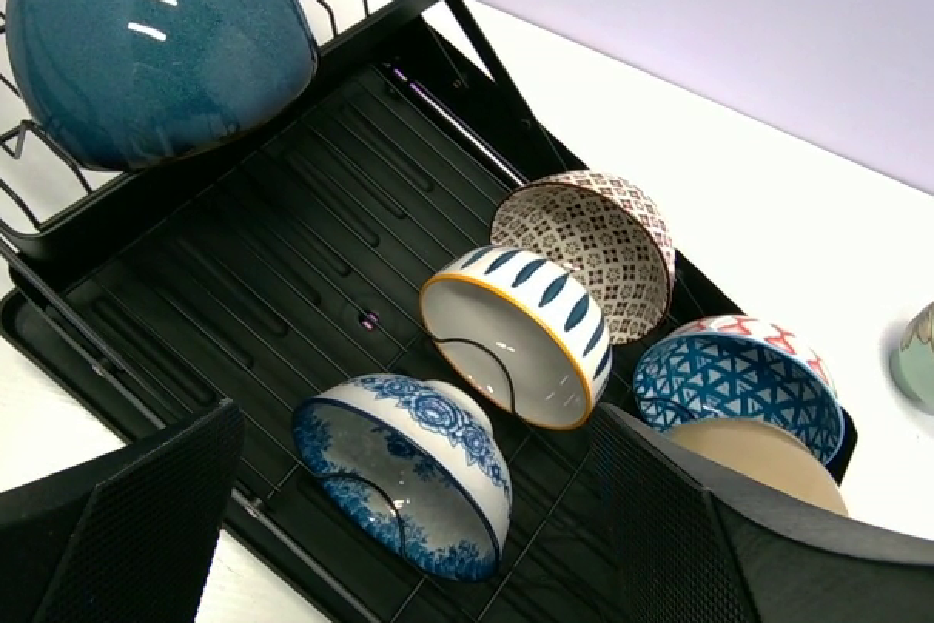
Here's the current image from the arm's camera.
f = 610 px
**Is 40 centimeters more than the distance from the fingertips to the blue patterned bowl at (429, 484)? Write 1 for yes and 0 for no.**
1

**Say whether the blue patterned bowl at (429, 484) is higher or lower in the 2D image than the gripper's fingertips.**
Lower.

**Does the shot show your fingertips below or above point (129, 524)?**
Above.

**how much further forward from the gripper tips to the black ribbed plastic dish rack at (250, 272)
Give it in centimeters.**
Approximately 18.7 centimeters.

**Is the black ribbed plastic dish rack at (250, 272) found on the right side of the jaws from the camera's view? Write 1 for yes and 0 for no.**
0

